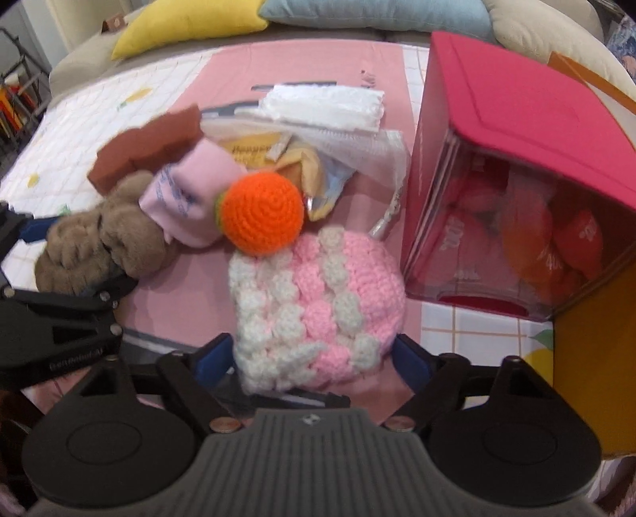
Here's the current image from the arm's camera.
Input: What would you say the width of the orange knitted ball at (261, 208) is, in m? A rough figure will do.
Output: I'd estimate 0.04 m.
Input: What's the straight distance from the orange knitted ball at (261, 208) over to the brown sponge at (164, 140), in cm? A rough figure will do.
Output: Roughly 16 cm in a straight line.
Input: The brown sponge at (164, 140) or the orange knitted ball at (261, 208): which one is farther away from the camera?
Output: It would be the brown sponge.
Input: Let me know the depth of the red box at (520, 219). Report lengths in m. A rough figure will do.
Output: The camera is 0.10 m from the red box at (520, 219).
